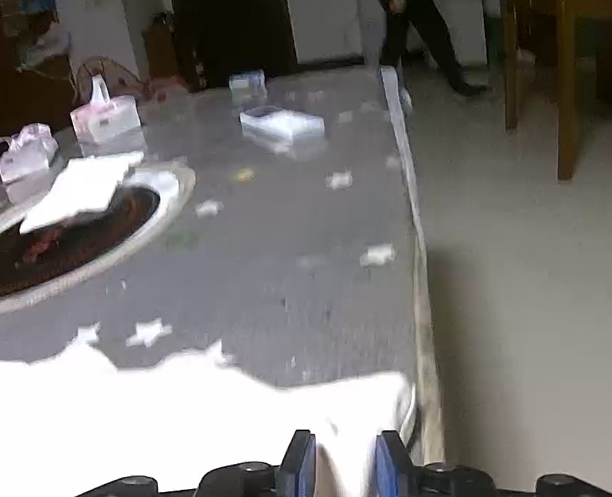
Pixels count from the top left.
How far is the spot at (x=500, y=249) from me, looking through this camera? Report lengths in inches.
63.3 in, roughly.

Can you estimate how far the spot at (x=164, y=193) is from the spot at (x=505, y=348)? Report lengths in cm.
96.5 cm

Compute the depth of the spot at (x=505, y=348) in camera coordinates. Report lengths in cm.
120.4 cm, roughly.

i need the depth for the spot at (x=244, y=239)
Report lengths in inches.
Close to 15.2 in.

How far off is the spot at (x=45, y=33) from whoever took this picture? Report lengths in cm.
It's 368.2 cm away.

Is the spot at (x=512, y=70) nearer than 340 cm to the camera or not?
yes

